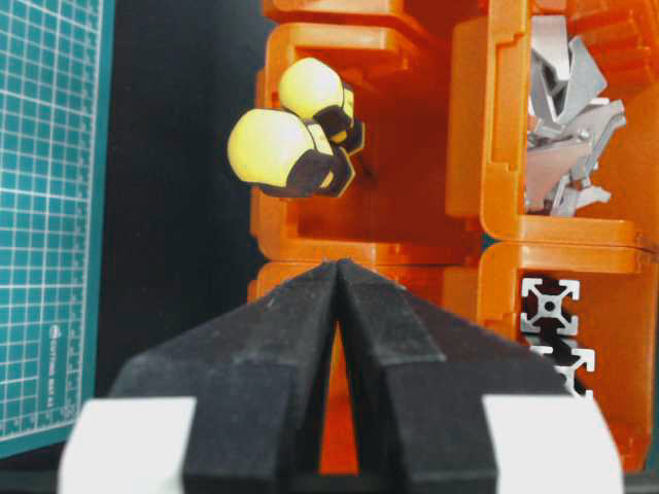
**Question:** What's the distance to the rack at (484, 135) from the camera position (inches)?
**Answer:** 9.8 inches

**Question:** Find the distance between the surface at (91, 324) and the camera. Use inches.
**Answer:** 15.4 inches

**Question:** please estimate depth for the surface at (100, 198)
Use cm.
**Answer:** 39.1 centimeters

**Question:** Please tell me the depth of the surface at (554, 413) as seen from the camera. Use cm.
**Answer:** 7.4 centimeters

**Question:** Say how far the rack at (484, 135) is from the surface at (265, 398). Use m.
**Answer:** 0.196 meters

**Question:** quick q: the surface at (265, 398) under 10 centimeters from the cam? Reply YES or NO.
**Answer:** YES

